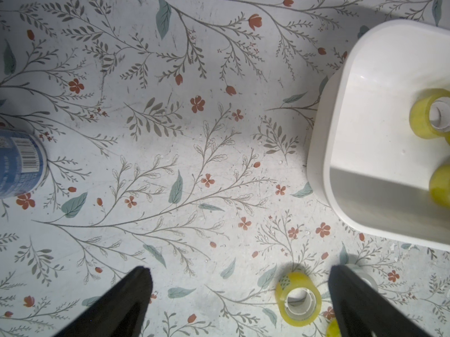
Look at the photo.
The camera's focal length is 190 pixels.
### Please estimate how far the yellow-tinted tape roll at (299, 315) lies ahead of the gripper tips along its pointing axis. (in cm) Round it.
approximately 6 centimeters

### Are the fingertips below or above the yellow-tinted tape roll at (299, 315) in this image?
above

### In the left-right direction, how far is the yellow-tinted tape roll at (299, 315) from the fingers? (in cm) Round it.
7 centimeters right

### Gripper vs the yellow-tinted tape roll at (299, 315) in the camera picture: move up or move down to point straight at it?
down

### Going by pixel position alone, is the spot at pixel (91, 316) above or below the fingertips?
below

